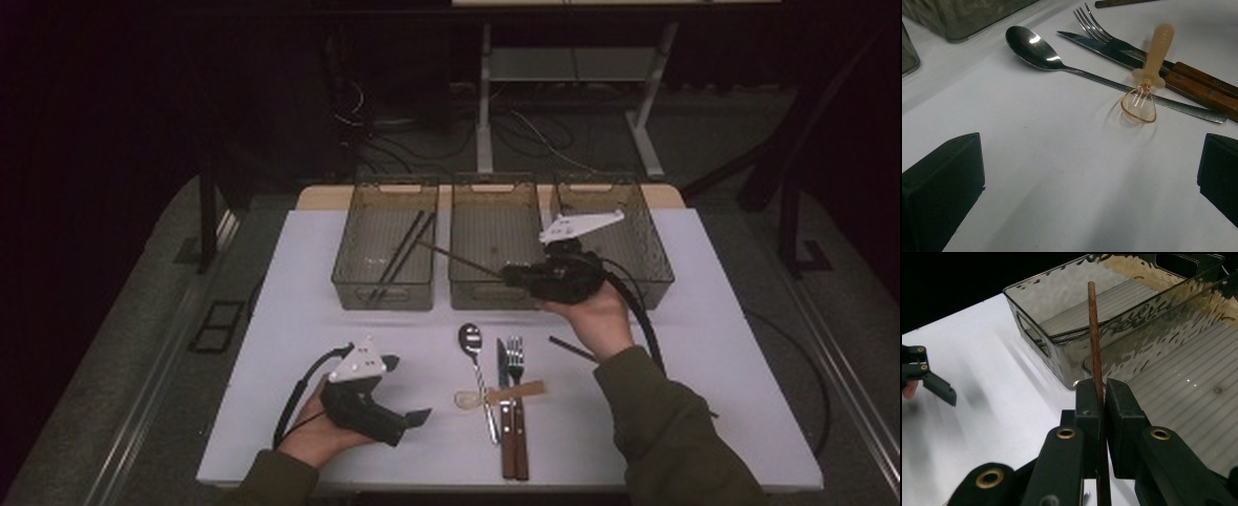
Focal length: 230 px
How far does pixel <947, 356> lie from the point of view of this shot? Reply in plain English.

I'd estimate 362 mm.

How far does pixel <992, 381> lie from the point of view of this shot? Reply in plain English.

I'd estimate 312 mm.

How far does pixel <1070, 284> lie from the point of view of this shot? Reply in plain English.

I'd estimate 365 mm.

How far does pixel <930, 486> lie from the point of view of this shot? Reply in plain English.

I'd estimate 233 mm.

